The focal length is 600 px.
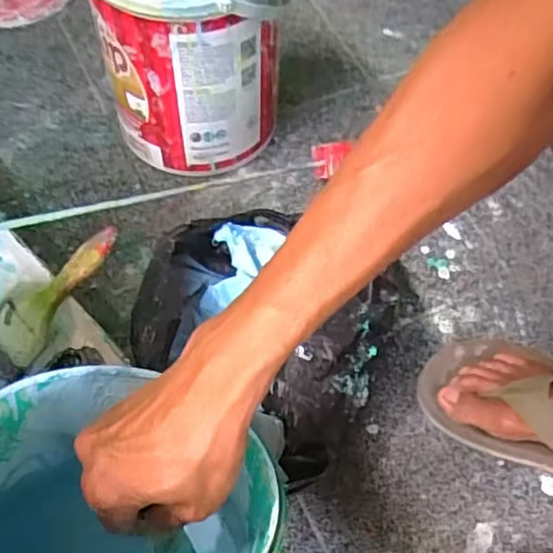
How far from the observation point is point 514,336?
1.983 feet

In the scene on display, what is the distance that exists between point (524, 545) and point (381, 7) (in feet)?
2.29

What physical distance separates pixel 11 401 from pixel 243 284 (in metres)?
0.22

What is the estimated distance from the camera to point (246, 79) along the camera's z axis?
64.4 cm

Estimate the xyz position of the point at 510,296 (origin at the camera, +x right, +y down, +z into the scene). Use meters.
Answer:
(0.240, 0.029, 0.634)

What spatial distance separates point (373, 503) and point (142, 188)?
419mm

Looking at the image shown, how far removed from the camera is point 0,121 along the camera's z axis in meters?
0.76

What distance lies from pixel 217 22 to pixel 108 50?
4.84 inches

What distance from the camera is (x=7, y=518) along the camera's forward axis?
35.8 centimetres

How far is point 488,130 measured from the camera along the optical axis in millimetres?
280

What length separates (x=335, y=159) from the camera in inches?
26.28

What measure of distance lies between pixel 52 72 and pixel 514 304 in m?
0.60

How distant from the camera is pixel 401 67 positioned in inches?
32.76

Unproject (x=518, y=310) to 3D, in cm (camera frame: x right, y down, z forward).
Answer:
(24.5, 4.3, 62.3)

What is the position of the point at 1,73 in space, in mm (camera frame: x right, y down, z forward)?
(-328, -223, 811)

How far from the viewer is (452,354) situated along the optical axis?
56.7cm

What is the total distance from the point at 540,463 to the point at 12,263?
0.52 m

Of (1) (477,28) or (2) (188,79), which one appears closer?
(1) (477,28)

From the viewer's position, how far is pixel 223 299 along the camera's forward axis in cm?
52.2
